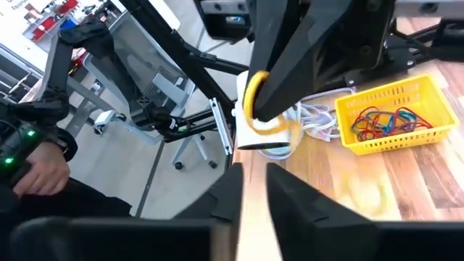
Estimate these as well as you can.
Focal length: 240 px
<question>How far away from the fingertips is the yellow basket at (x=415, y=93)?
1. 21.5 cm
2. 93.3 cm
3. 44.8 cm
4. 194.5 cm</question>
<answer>3</answer>
